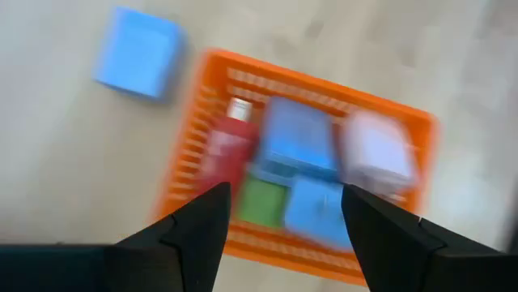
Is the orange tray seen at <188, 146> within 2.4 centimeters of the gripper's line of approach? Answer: No
